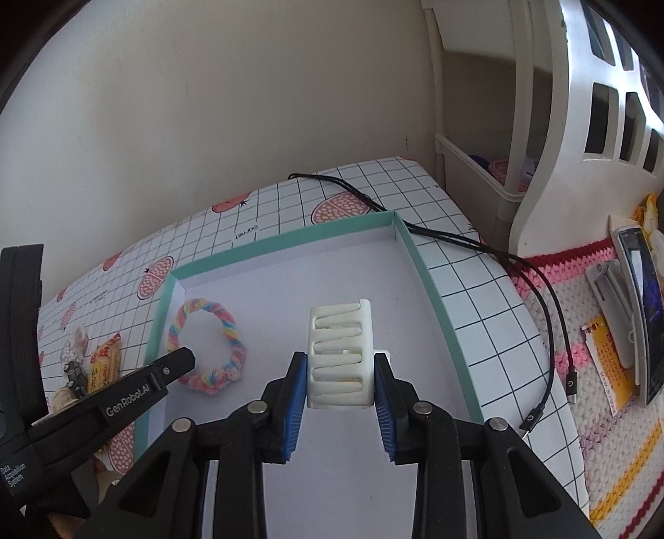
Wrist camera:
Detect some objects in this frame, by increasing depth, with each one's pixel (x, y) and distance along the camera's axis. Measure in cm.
- white tray: [340, 480]; 12.1 cm
- pastel fuzzy hair tie: [211, 382]; 16.1 cm

